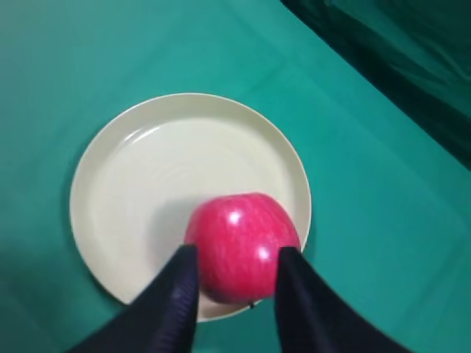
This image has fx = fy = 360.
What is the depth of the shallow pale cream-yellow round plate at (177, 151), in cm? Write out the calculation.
True span ~ 18.3 cm
Edge pixels: (71, 222), (294, 151)
Apparent span = sqrt((294 - 71)**2 + (222 - 151)**2) = 234 px
Depth = focal length * true span / apparent span = 360 * 18.3 / 234 = 28.2 cm
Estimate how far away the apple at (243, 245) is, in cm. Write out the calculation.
True span ~ 6.2 cm
Edge pixels: (225, 195), (262, 298)
Apparent span = sqrt((262 - 225)**2 + (298 - 195)**2) = 109 px
Depth = focal length * true span / apparent span = 360 * 6.2 / 109 = 20.5 cm
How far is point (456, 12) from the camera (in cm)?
30.5
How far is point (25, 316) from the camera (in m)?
0.256
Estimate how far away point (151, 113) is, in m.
0.307
